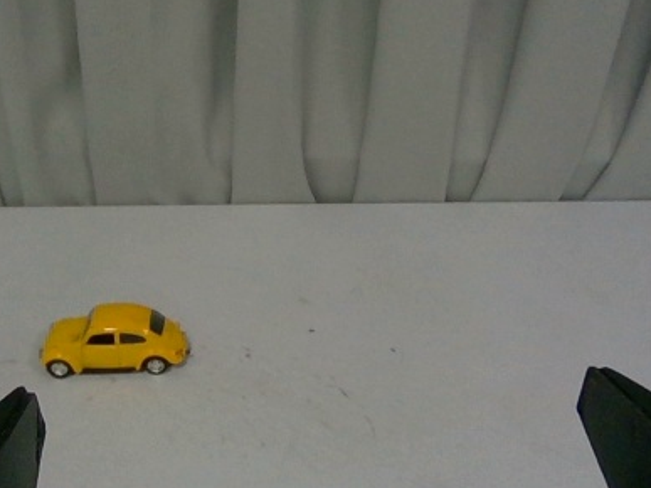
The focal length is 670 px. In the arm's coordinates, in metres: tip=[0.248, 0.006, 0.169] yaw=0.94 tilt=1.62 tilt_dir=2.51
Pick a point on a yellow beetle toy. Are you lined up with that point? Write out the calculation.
Yellow beetle toy: at (118, 340)
Where the gripper would land if lowered vertically: below the image
Offset right in the image ≈ -0.088 m
Offset up in the image ≈ 0.301 m
Image right, in the arm's axes = (cos(yaw), sin(yaw)) = (cos(0.94), sin(0.94)) = (0.590, 0.808)
Image up, in the arm's axes = (-sin(yaw), cos(yaw)) = (-0.808, 0.590)
Move = offset right × image right + offset up × image up = -0.088 × (0.590, 0.808) + 0.301 × (-0.808, 0.590) = (-0.295, 0.106) m
Goal = tip + move = (0.248, 0.006) + (-0.295, 0.106) = (-0.047, 0.112) m
Distance to move = √((-0.295)² + 0.106²) = 0.313 m
Lined up (within 0.02 m)? 0.313 ≥ 0.02, so no
